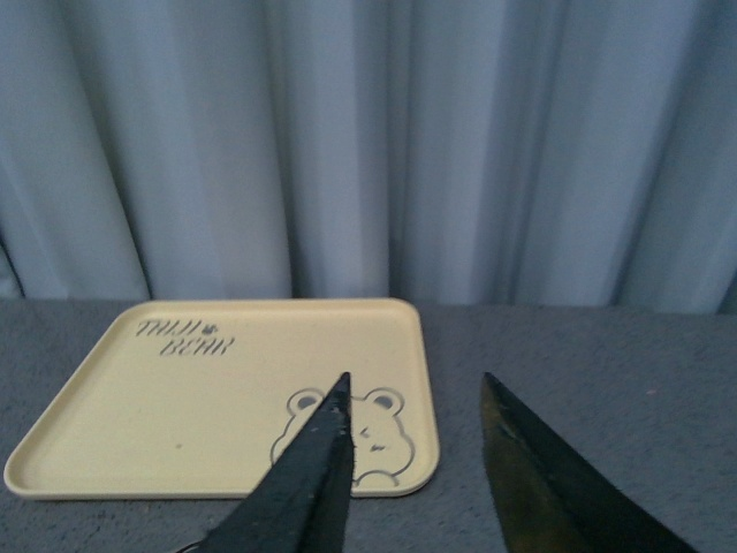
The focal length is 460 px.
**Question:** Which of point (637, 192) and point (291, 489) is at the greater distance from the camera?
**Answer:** point (637, 192)

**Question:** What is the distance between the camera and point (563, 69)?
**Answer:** 42 centimetres

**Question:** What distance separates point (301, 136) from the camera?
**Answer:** 45 centimetres

